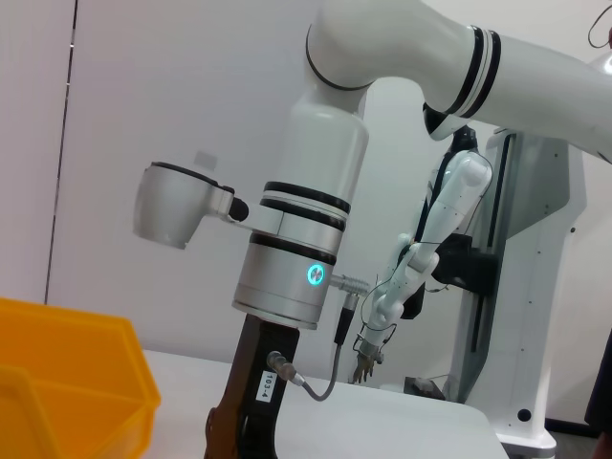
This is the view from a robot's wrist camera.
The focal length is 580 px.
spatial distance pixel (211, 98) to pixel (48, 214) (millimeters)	273
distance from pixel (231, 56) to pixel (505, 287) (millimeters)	1442
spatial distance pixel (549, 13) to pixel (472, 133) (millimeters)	879
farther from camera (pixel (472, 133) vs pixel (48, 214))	pixel (472, 133)
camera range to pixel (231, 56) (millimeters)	781
